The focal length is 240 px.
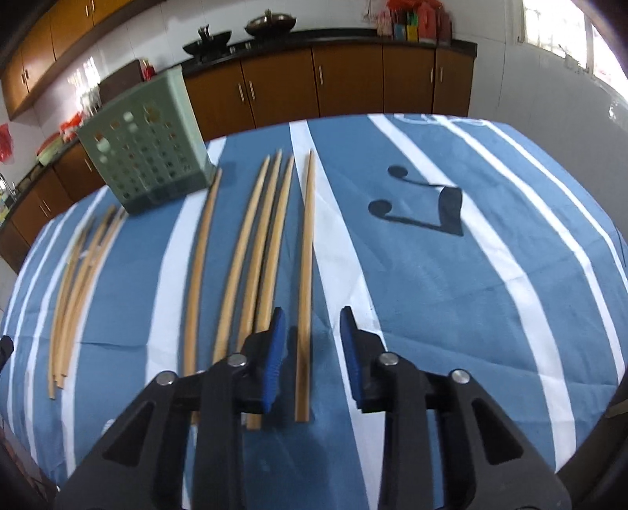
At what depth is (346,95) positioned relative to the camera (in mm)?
1165

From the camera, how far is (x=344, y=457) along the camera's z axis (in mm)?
90

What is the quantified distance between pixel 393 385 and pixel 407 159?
25.3 centimetres

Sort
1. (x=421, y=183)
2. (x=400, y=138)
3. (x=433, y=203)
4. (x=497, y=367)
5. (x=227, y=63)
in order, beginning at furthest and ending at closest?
(x=227, y=63) → (x=400, y=138) → (x=421, y=183) → (x=433, y=203) → (x=497, y=367)

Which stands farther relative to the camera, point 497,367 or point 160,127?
point 160,127

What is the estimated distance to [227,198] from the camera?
0.756 ft

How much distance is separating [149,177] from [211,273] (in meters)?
0.15

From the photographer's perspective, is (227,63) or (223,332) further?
(227,63)

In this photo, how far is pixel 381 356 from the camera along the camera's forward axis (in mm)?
78

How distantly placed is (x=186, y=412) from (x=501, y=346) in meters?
0.17

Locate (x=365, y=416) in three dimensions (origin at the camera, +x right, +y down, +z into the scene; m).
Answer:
(0.027, 0.083, 0.102)

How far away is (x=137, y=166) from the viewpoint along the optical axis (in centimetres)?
20.1

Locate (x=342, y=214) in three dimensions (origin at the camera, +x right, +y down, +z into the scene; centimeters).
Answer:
(2.4, -3.4, 19.6)

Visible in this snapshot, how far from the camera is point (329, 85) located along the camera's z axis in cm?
110.5

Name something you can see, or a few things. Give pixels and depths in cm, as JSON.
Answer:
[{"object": "holder", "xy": [145, 153], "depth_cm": 19.3}]

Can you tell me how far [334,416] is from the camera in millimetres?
104

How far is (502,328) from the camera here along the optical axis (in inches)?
4.59

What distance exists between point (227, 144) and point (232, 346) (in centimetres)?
30.5
